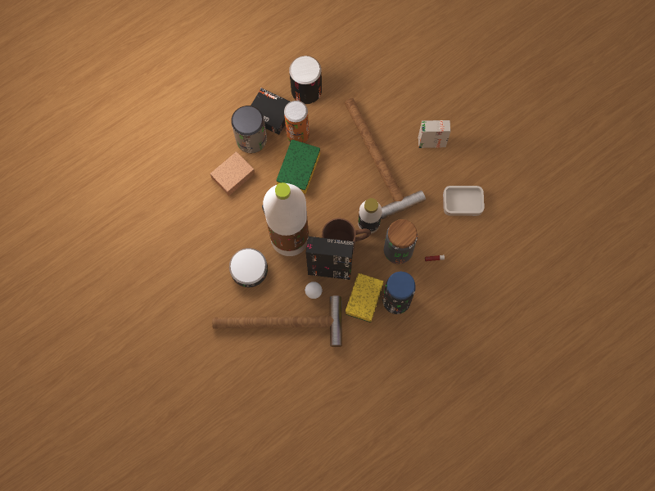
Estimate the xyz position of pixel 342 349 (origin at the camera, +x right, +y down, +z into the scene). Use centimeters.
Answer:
(3.3, 23.0, 195.3)

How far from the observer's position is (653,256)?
2012mm

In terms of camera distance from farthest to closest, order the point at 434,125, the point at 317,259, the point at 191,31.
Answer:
the point at 191,31 → the point at 434,125 → the point at 317,259

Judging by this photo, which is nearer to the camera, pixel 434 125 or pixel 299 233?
pixel 299 233

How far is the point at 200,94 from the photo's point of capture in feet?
7.01

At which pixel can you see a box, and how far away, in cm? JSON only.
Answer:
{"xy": [329, 258], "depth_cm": 185.2}

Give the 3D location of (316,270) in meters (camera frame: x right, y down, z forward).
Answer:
(-0.024, 0.055, 1.957)

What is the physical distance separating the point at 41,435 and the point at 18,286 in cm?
34.1

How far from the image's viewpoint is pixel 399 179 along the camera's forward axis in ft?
6.79

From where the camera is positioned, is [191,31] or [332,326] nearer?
[332,326]

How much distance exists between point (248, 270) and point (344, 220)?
0.790 feet

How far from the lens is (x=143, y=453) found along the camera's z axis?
1889 millimetres

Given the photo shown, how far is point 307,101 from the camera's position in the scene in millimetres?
2108

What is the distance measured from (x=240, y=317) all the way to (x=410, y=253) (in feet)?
1.32

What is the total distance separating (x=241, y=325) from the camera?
76.66 inches

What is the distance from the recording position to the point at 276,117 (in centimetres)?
208.4

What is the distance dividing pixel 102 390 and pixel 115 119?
648 mm

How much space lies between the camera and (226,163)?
6.737 ft
